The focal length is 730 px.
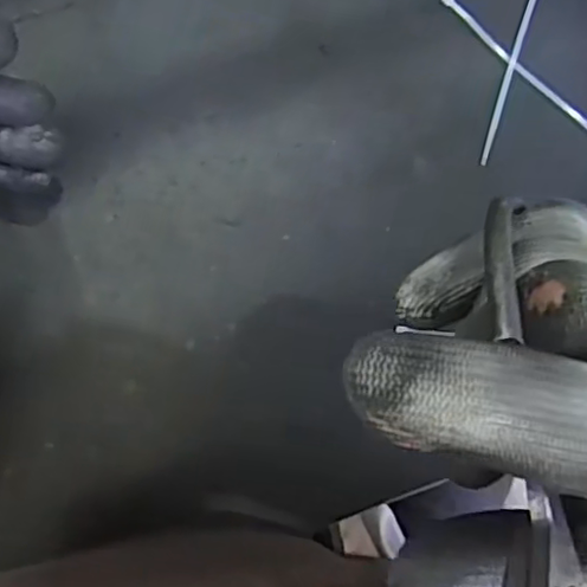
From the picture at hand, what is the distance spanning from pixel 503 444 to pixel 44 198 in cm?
30.7

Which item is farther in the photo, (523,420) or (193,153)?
(193,153)

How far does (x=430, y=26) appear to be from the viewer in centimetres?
39.6

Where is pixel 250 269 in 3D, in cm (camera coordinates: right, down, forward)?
(-2.3, -1.3, 38.5)

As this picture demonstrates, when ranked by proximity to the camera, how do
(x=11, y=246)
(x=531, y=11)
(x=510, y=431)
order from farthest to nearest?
(x=531, y=11) > (x=11, y=246) > (x=510, y=431)

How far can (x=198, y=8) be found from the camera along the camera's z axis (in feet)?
1.24

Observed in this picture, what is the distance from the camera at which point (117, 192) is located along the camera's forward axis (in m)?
0.38

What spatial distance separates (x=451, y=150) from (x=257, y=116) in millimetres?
108

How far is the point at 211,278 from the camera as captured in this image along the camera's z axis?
38.2cm

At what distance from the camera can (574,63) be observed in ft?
1.34

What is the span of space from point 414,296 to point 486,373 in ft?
0.26

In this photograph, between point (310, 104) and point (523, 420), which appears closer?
point (523, 420)

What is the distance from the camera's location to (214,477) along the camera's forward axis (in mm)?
396

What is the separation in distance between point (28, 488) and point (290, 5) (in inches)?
11.14

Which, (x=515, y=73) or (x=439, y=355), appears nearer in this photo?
(x=439, y=355)

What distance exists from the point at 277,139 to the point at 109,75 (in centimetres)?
9.4

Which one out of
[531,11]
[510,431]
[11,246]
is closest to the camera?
[510,431]

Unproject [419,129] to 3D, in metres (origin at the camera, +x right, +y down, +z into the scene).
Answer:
(0.068, -0.089, 0.398)

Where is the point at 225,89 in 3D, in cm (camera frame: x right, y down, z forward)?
(-3.6, -10.8, 37.9)

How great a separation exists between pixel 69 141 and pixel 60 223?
4.3 centimetres

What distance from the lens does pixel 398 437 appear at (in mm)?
121

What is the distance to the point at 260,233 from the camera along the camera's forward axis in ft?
1.27

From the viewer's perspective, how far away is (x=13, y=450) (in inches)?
14.44
